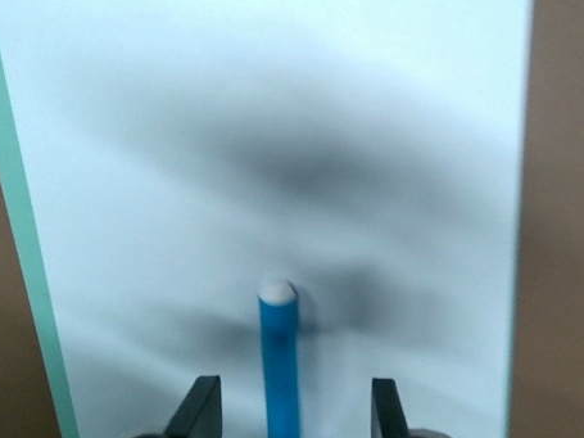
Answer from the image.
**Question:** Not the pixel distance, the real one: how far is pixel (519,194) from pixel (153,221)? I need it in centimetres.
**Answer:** roughly 15.8 cm

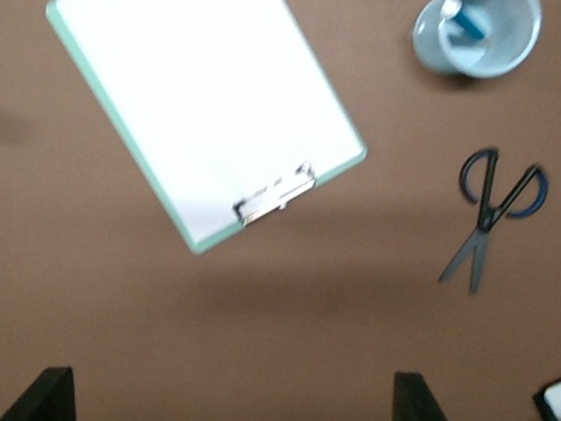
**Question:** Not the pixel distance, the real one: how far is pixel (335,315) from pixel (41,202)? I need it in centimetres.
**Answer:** roughly 35.3 cm

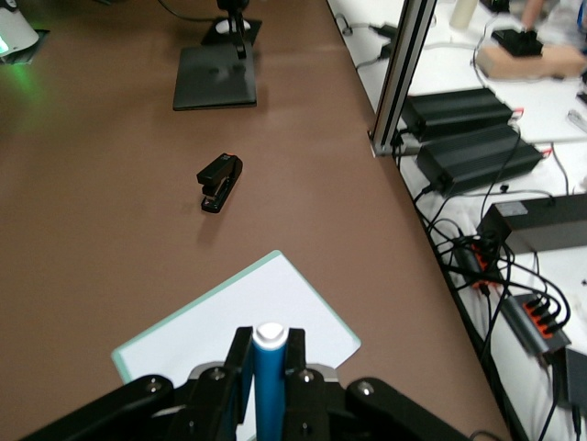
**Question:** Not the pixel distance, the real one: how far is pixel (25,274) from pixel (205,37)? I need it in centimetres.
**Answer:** roughly 87.6 cm

